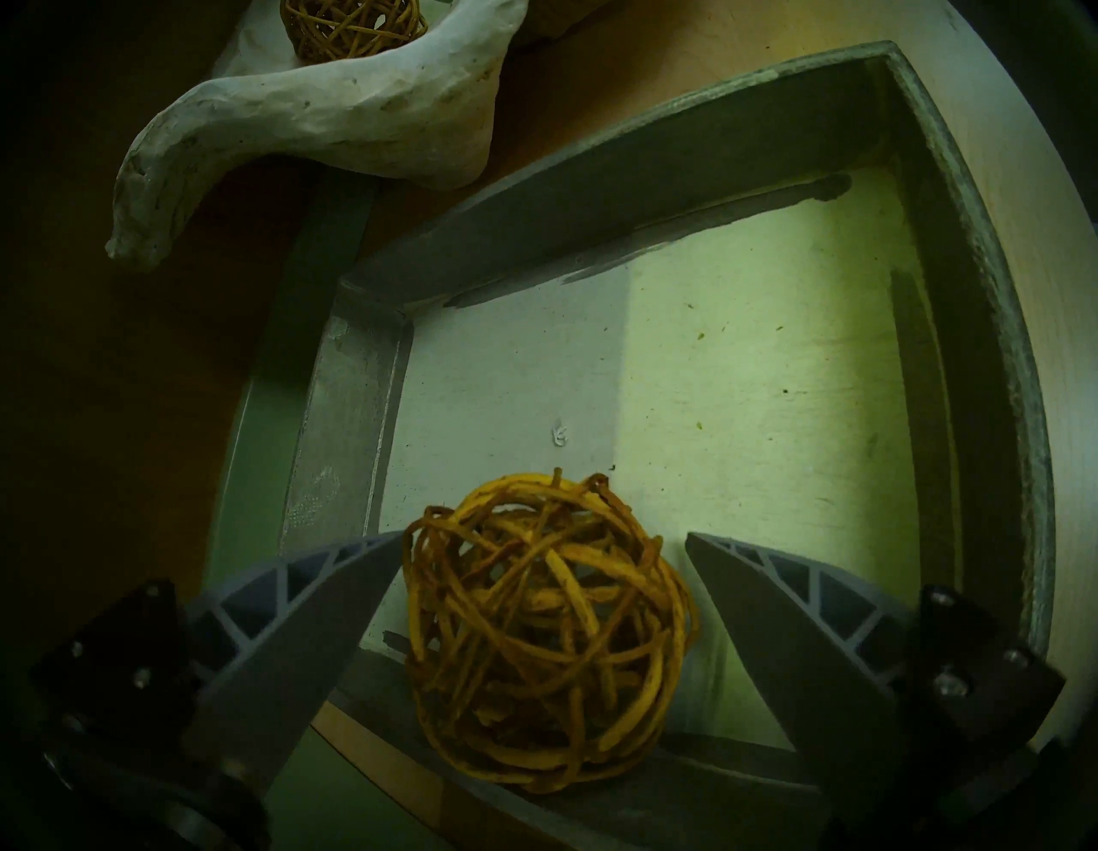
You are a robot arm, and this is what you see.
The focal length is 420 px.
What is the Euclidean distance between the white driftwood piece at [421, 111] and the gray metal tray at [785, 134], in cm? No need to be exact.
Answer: ~12cm
